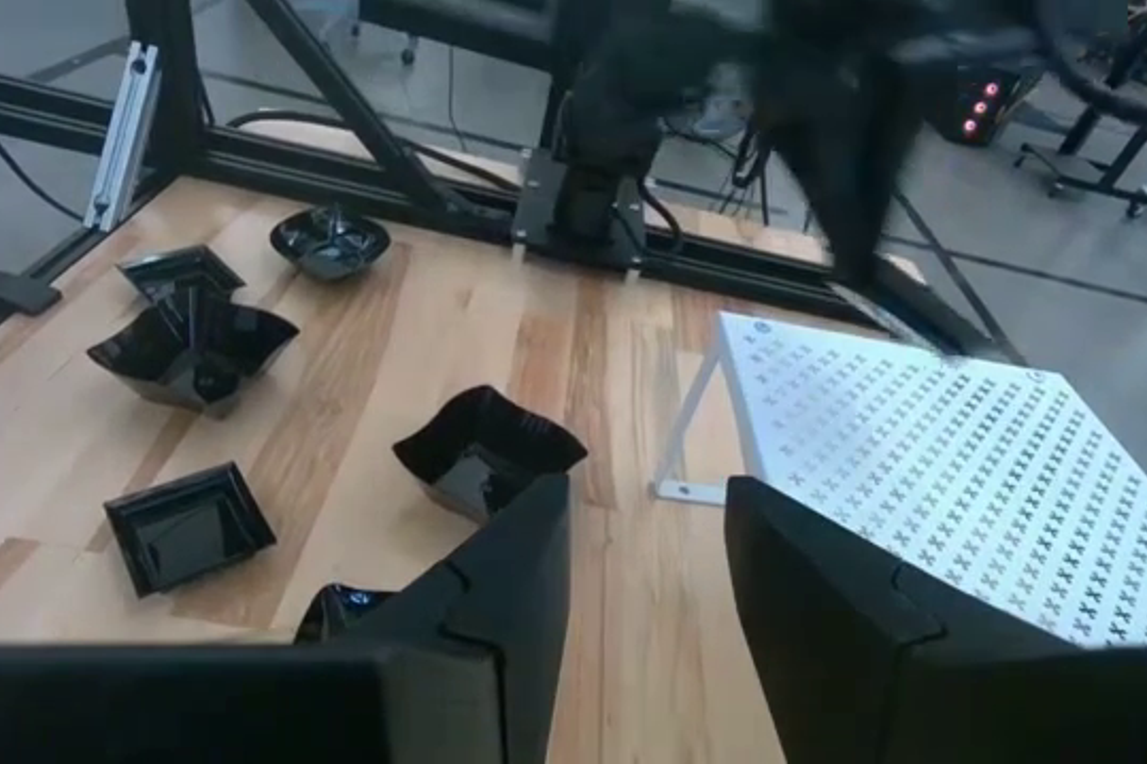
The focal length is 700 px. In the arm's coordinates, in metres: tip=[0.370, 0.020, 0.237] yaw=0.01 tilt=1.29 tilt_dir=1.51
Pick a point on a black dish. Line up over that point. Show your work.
Black dish: at (188, 526)
Spot straight below the gripper: below the picture
Error right in the picture ≈ -0.164 m
Error up in the picture ≈ 0.162 m
Picture right, in the arm's axes = (cos(yaw), sin(yaw)) = (cos(0.01), sin(0.01)) = (1.000, 0.010)
Picture up, in the arm's axes = (-sin(yaw), cos(yaw)) = (-0.010, 1.000)
Move = error right × picture right + error up × picture up = -0.164 × (1.000, 0.010) + 0.162 × (-0.010, 1.000) = (-0.166, 0.160) m
New position = tip + move = (0.370, 0.020) + (-0.166, 0.160) = (0.204, 0.180) m
Length of the move = √((-0.166)² + 0.160²) = 0.231 m
Lined up before the move (within 0.02 m)? 0.231 ≥ 0.02, so no
